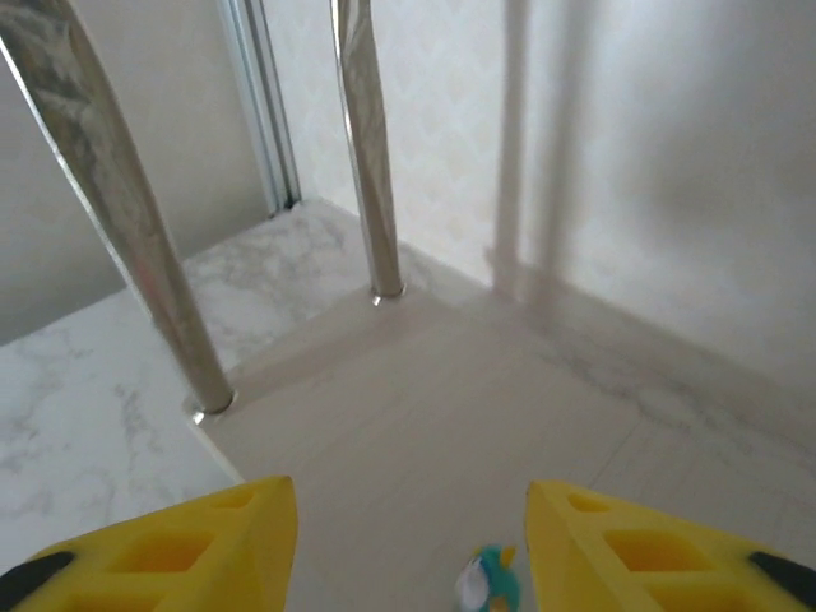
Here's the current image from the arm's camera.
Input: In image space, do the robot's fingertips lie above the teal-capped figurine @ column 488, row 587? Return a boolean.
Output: True.
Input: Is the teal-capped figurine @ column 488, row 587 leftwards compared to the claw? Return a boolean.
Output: false
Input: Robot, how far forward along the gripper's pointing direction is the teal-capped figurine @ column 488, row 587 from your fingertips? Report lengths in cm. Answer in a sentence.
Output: Measured along the approach axis, the fingertips are short of the teal-capped figurine @ column 488, row 587 by 7.7 cm.
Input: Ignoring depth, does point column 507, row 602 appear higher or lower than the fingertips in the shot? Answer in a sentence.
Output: Point column 507, row 602 is lower in the shot.
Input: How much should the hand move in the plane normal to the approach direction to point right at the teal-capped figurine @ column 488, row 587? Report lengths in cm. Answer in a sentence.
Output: The sideways and vertical offset from the gripper's axis to the teal-capped figurine @ column 488, row 587 is 3.4 cm to the right and 12.7 cm down.
